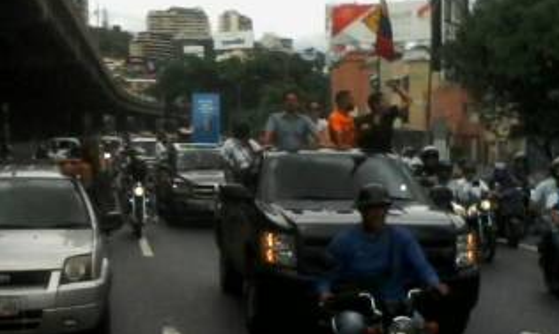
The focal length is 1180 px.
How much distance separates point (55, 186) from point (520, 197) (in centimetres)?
1150

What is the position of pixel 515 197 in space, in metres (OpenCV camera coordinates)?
(4.00, 0.51, 20.50)

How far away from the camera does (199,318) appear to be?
11.9 meters

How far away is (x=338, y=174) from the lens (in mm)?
11884

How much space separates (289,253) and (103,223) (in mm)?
1806

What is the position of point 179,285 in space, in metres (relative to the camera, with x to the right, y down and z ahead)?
(-1.23, 1.46, 14.55)

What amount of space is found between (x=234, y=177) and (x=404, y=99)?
12.6 feet

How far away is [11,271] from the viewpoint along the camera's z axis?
9.11 m

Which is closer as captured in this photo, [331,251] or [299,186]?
[331,251]

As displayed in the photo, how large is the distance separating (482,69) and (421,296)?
35.6m

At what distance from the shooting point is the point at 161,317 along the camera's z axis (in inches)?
473

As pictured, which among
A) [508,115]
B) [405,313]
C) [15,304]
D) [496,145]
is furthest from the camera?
[496,145]

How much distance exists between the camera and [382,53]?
64465mm

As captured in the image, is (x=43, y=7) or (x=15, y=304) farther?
(x=43, y=7)

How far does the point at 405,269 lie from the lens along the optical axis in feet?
22.8

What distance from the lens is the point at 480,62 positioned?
136 ft

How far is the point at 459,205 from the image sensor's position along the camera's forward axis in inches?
755

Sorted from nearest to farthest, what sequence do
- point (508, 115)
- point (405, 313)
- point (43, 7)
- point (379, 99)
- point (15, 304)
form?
point (405, 313), point (15, 304), point (379, 99), point (43, 7), point (508, 115)

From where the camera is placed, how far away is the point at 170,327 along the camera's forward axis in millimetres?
11346

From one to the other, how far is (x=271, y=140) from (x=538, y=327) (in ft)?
16.0

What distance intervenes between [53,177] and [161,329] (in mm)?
1783

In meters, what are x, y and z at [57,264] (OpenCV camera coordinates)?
(-1.76, 0.77, 9.28)

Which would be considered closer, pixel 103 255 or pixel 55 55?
pixel 103 255
